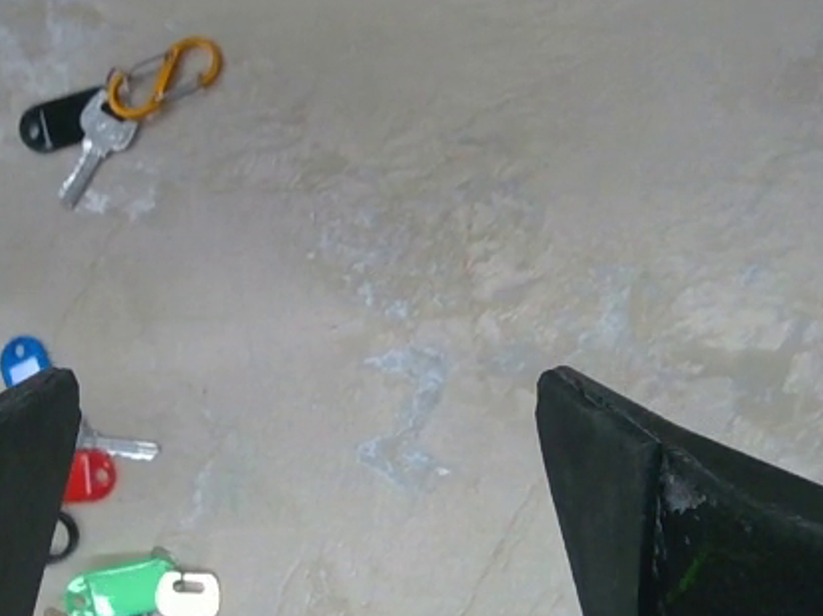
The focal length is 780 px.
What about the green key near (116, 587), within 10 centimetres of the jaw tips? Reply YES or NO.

NO.

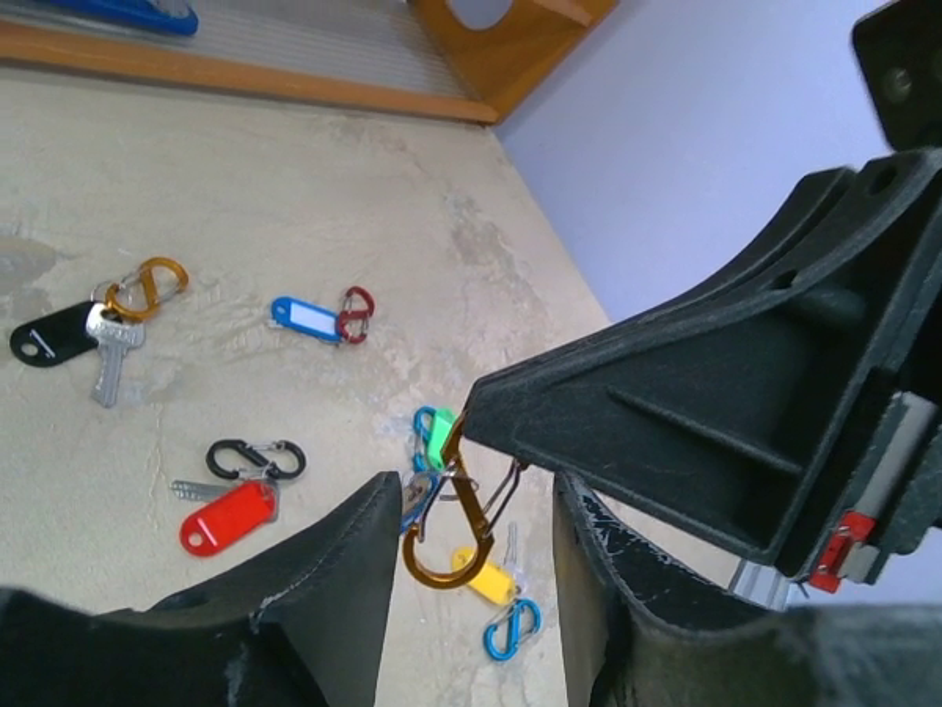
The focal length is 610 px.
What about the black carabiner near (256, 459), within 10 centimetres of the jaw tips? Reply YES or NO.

NO.

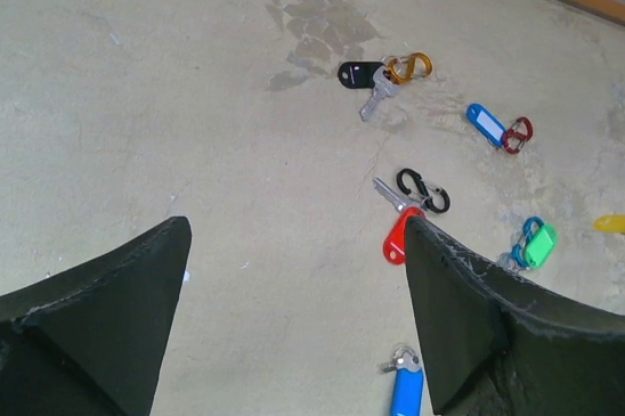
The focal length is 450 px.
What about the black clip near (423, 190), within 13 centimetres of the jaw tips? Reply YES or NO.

NO.

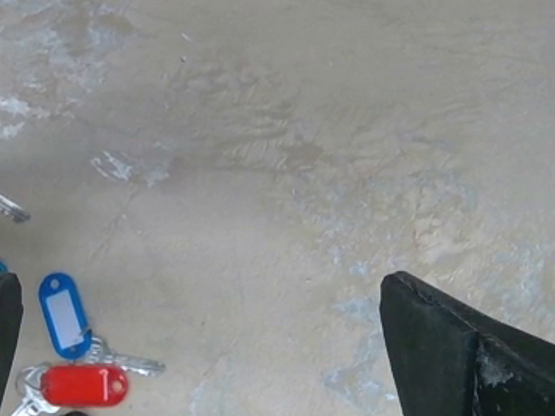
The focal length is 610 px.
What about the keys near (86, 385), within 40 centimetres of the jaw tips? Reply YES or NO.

YES.

